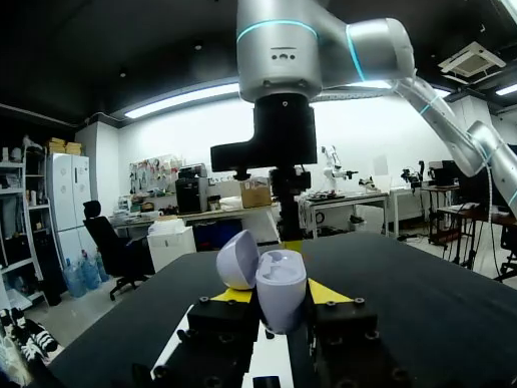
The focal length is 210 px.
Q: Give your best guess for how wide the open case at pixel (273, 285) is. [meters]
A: 0.022m.
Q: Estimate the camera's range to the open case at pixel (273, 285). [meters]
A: 0.090m.
